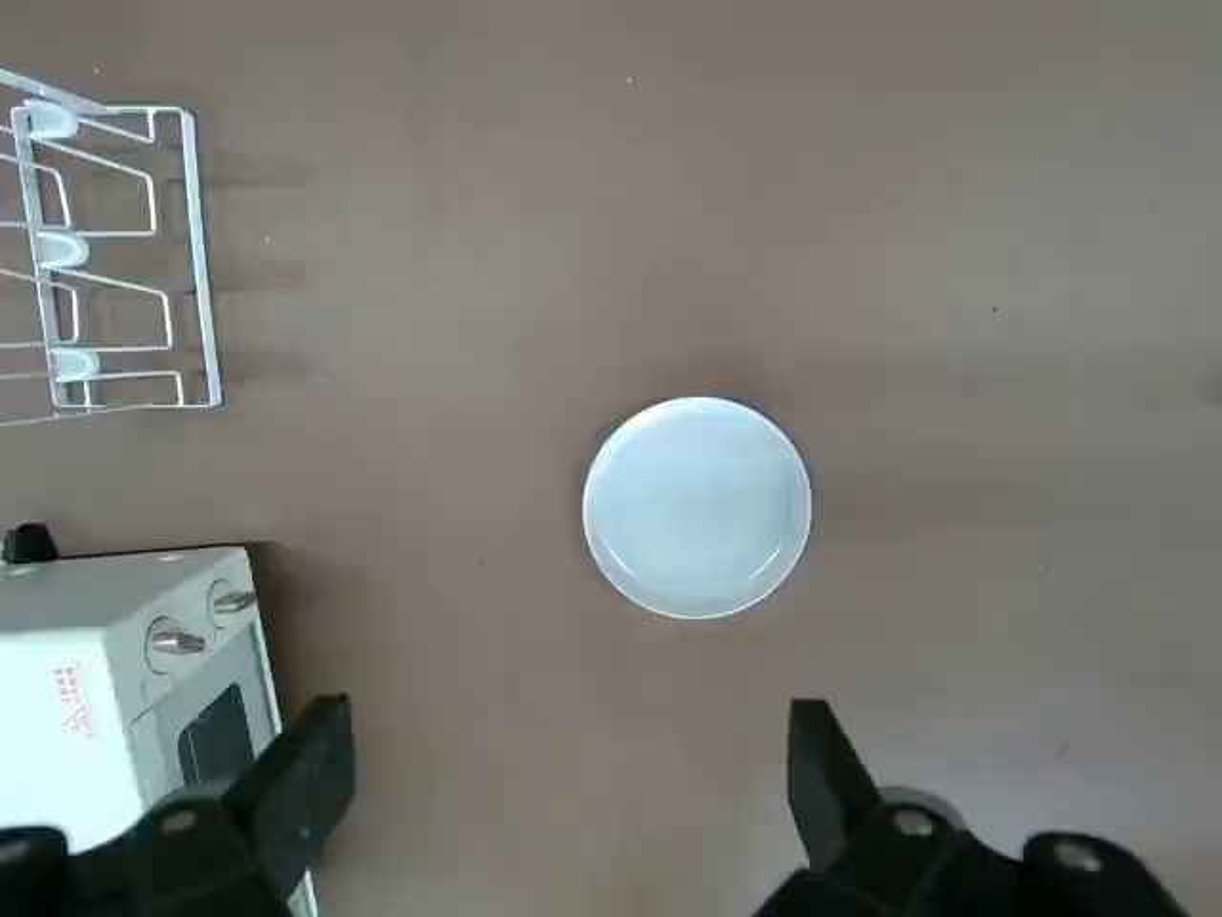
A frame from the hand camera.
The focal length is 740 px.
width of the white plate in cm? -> 18.6
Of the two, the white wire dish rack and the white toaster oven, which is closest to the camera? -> white toaster oven
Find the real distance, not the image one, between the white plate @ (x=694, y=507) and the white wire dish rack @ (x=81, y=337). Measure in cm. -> 52.4
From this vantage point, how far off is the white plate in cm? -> 61.5
